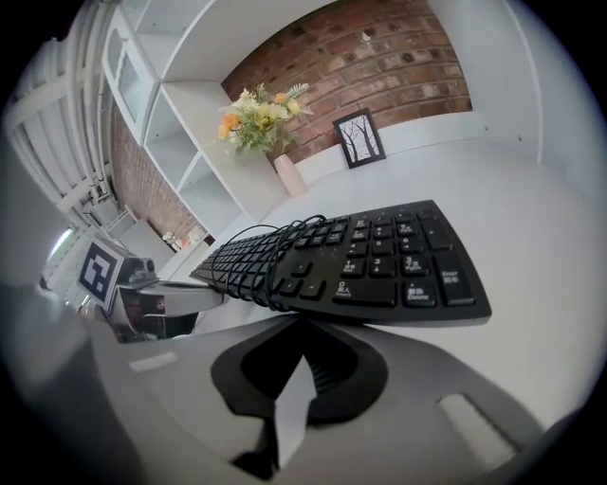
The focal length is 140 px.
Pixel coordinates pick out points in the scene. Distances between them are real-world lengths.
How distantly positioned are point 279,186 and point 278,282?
456mm

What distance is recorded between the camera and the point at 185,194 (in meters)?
0.429

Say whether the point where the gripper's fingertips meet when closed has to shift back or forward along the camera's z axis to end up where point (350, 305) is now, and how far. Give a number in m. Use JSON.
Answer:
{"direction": "back", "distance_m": 0.023}

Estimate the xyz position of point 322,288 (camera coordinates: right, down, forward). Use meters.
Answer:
(0.013, 0.033, 0.101)

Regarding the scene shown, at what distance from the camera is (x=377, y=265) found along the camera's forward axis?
0.308 ft

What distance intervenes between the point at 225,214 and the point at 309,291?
605 mm

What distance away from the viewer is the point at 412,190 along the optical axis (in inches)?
7.15

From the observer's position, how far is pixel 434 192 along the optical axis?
15.4cm

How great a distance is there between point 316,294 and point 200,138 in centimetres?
42.4

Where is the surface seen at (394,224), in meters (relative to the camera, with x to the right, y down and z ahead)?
(0.079, -0.016, 0.115)

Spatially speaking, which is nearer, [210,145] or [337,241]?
[337,241]

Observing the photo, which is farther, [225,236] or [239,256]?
[225,236]

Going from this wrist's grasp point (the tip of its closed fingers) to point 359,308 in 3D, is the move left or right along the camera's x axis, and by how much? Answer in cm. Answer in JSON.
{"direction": "right", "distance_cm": 4.0}

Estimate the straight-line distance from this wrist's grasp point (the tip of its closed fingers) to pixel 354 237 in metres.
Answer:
0.077

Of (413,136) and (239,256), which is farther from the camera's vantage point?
(413,136)

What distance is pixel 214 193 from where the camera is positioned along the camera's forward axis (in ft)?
1.751

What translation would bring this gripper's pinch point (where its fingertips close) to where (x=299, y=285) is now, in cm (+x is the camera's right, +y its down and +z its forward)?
(0.3, -1.9, 0.4)

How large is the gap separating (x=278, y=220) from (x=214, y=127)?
322 millimetres

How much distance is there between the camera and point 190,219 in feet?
3.478

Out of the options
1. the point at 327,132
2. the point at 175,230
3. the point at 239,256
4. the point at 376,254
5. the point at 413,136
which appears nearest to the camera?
the point at 376,254

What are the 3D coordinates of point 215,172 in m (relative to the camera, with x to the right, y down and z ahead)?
(-0.221, -0.174, 0.304)

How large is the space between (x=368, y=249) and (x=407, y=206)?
7.2 cm

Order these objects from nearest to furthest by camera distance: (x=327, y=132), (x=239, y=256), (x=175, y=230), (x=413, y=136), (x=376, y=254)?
1. (x=376, y=254)
2. (x=239, y=256)
3. (x=413, y=136)
4. (x=327, y=132)
5. (x=175, y=230)

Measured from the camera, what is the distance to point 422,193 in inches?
6.54

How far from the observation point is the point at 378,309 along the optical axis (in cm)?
7.2

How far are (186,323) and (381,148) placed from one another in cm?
54.8

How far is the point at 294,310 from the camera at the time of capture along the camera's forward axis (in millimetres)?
101
